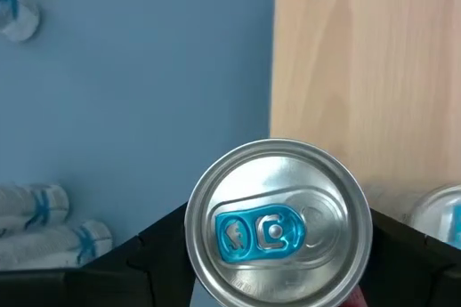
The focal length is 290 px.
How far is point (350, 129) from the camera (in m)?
0.26
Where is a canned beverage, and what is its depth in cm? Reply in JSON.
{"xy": [279, 218], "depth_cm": 7.9}
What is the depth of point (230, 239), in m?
0.08
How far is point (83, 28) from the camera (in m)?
0.36
